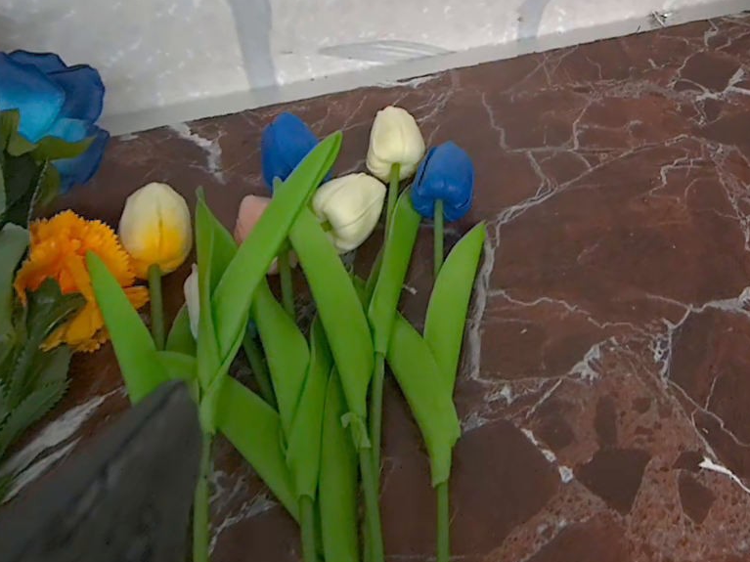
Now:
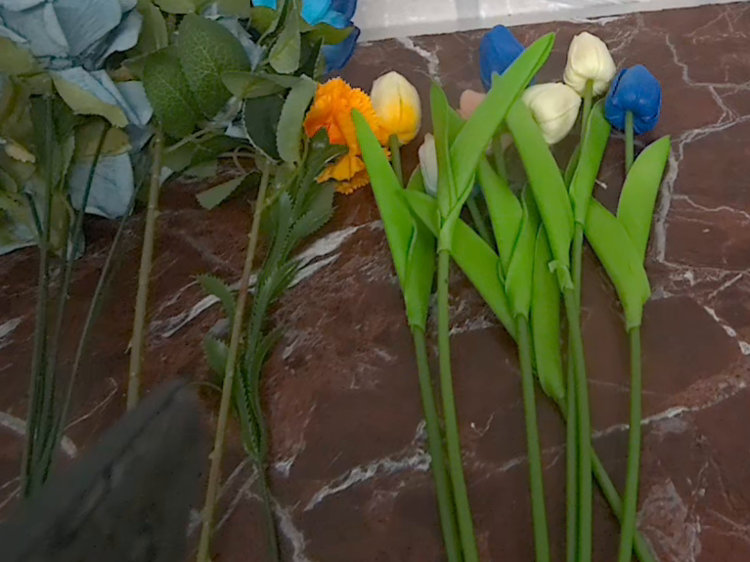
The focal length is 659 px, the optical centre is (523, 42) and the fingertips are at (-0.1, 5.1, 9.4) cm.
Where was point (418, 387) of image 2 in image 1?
out of view
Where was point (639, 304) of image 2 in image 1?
[448, 448]
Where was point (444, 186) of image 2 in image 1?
[207, 339]
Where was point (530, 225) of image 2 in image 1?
[319, 369]
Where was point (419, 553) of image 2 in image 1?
out of view
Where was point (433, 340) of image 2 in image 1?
[191, 554]
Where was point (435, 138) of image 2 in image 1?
[199, 272]
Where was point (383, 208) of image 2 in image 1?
[130, 378]
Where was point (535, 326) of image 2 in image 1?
[323, 503]
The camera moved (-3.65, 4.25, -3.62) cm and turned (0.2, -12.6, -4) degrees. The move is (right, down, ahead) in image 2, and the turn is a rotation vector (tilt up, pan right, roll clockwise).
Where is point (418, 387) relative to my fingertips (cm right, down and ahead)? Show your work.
In image 1: out of view, so can't triangulate
Estimated depth: about 29.7 cm
Right of the camera: about -4.8 cm
Down from the camera: about 14.6 cm
Offset = (right, down, depth) - fingertips = (-4.8, 14.6, 29.7) - (-0.1, 5.1, 9.4) = (-4.7, 9.5, 20.3) cm
Would closing now pinch that exact spot? no
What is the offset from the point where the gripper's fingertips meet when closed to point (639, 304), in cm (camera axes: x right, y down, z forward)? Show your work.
In image 1: (448, 448)
Lens distortion: small
Without the rotation = (448, 448) rotated by (-0.2, 12.6, 4) degrees = (565, 448)
Shift in y = 448 - 304 = 144 px
Pixels from centre = 448 - 42 = 406 px
Depth = (focal length * move down - pixels from centre * move ahead) / shift = (659 * 4.25 - 406 * (-3.62)) / 144 = (2800.75 - (-1469.72)) / 144 = 4270.47 / 144 = 29.7 cm
Right of the camera: about 5.2 cm
Down from the camera: about 11.1 cm
Offset = (right, down, depth) - fingertips = (5.2, 11.1, 29.7) - (-0.1, 5.1, 9.4) = (5.3, 6.0, 20.3) cm
Would closing now pinch that exact spot? no
